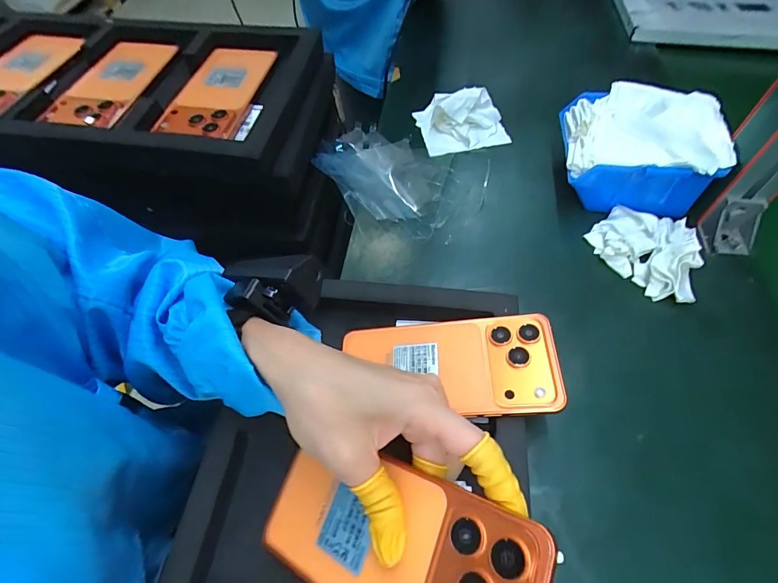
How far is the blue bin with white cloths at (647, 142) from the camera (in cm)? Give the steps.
Opposite edges: (565, 151), (735, 151)
True size ≈ 18.0 cm
Size in the image = 735 − 565 = 170 px
Focal length ≈ 400 px
Depth = focal length × true size ÷ size in the image = 400 × 18.0 ÷ 170 = 42.4 cm
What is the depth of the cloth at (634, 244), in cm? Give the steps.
Opposite edges: (583, 238), (697, 238)
True size ≈ 11.0 cm
Size in the image = 697 − 583 = 114 px
Depth = focal length × true size ÷ size in the image = 400 × 11.0 ÷ 114 = 38.6 cm
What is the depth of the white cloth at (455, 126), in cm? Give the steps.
Opposite edges: (417, 126), (499, 112)
True size ≈ 10.6 cm
Size in the image = √((499 − 417)² + (126 − 112)²) = 83 px
Depth = focal length × true size ÷ size in the image = 400 × 10.6 ÷ 83 = 51.1 cm
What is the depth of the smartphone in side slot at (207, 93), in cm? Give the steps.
Opposite edges: (152, 131), (276, 53)
True size ≈ 14.9 cm
Size in the image = √((276 − 152)² + (131 − 53)²) = 146 px
Depth = focal length × true size ÷ size in the image = 400 × 14.9 ÷ 146 = 40.8 cm
